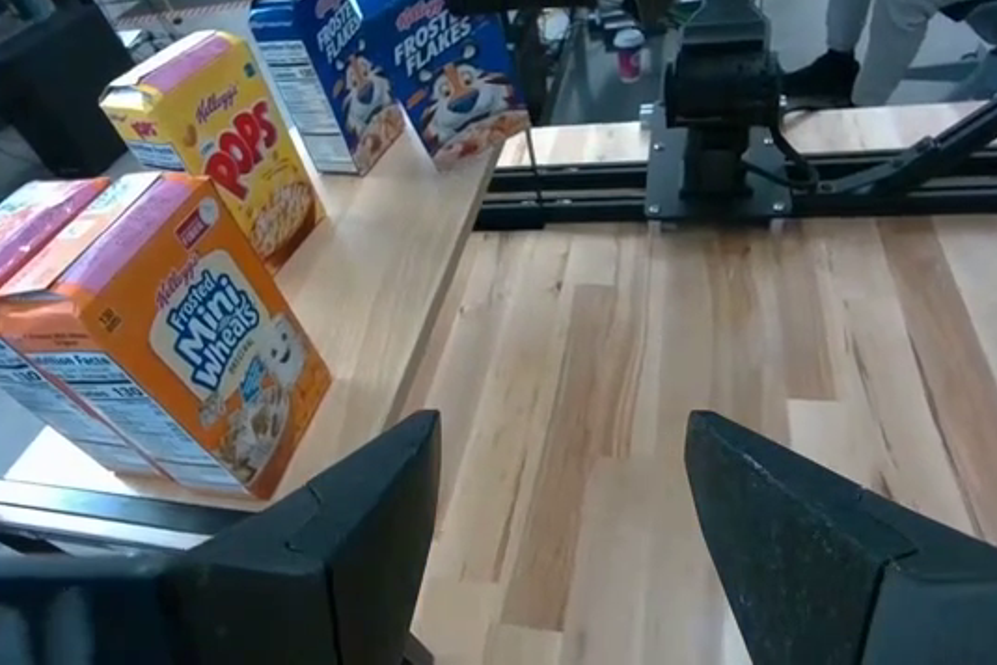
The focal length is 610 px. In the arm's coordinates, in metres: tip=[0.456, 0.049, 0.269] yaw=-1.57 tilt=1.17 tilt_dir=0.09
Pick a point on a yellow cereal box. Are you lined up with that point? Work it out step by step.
Yellow cereal box: at (187, 105)
Going straight down, the gripper lands: below the image
Error right in the image ~ -0.181 m
Error up in the image ~ 0.234 m
Image right, in the arm's axes = (cos(yaw), sin(yaw)) = (cos(-1.57), sin(-1.57)) = (0.001, -1.000)
Image up, in the arm's axes = (-sin(yaw), cos(yaw)) = (1.000, 0.001)
Move = error right * image right + error up * image up = -0.181 * (0.001, -1.000) + 0.234 * (1.000, 0.001) = (0.234, 0.181) m
Goal = tip + move = (0.456, 0.049) + (0.234, 0.181) = (0.690, 0.230) m
Distance to move = sqrt(0.234**2 + 0.181**2) = 0.296 m
Lined up (within 0.02 m)? 0.296 >= 0.02, so no
